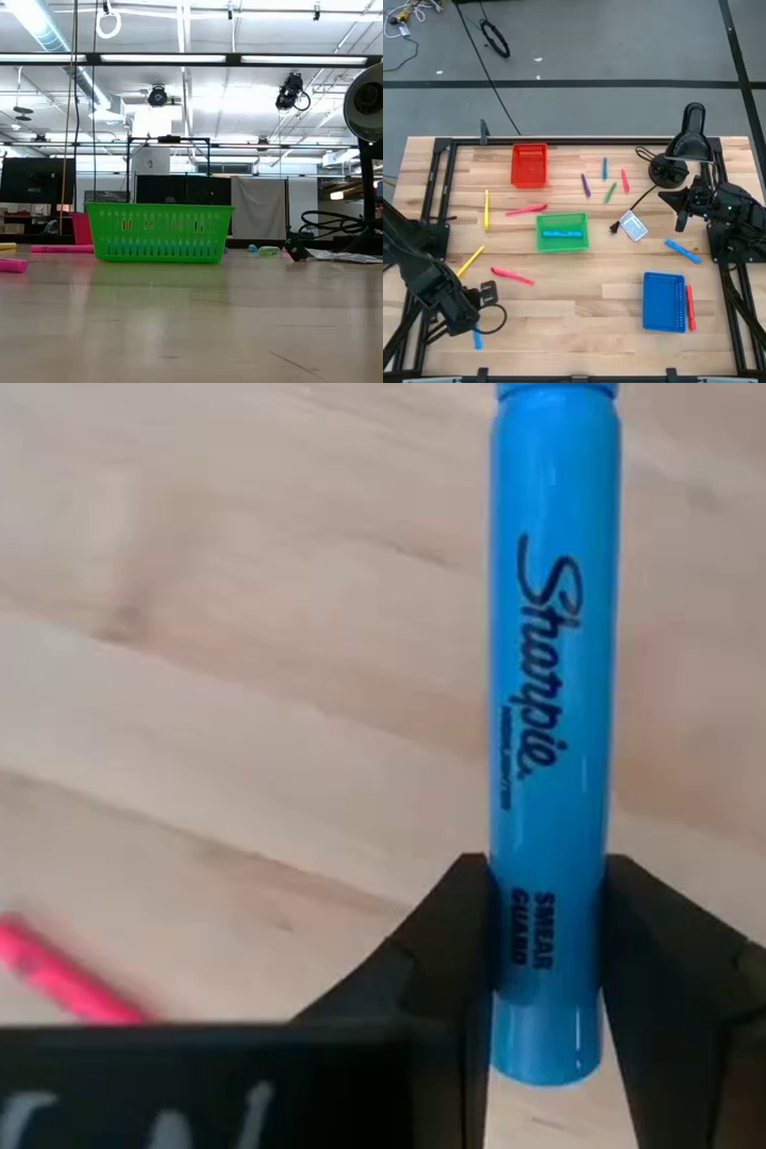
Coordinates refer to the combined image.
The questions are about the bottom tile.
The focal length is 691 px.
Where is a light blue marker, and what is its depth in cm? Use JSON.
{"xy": [545, 703], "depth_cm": 9.1}
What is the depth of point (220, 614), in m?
0.200
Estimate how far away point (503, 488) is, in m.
0.090
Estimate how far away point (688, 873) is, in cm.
19.7
